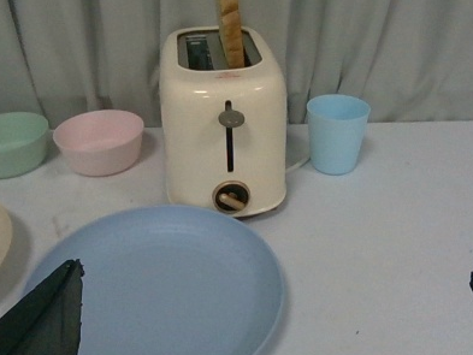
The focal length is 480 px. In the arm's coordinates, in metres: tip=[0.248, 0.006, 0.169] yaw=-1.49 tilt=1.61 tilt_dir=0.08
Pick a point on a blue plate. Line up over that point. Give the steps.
Blue plate: pixel (165, 300)
Going straight down, the gripper lands: below the image
Gap right in the image ~ -0.065 m
Gap up in the image ~ 0.241 m
Image right, in the arm's axes = (cos(yaw), sin(yaw)) = (cos(-1.49), sin(-1.49)) = (0.081, -0.997)
Image up, in the arm's axes = (-sin(yaw), cos(yaw)) = (0.997, 0.081)
Move = gap right * image right + gap up * image up = -0.065 * (0.081, -0.997) + 0.241 * (0.997, 0.081) = (0.235, 0.084) m
Goal = tip + move = (0.248, 0.006) + (0.235, 0.084) = (0.483, 0.090) m
Length of the move = sqrt(0.235**2 + 0.084**2) = 0.250 m
Lined up already (within 0.02 m)? 0.250 >= 0.02, so no
